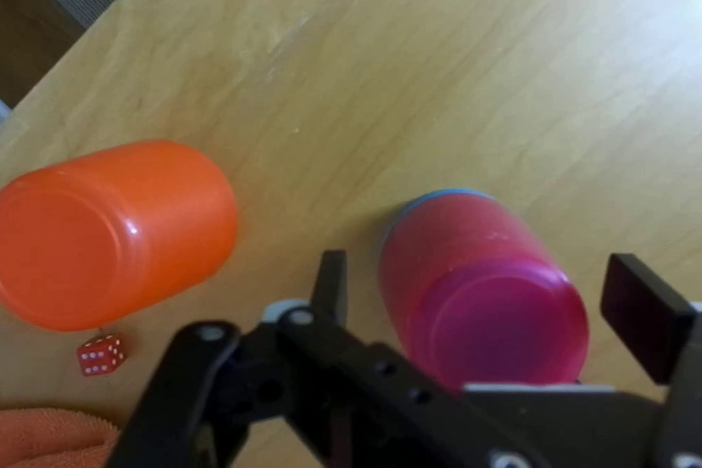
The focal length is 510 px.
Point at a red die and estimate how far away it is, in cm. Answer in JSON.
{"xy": [100, 355], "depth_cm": 25.0}
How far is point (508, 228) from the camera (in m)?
0.183
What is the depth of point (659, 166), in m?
0.251
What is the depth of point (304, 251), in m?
0.257
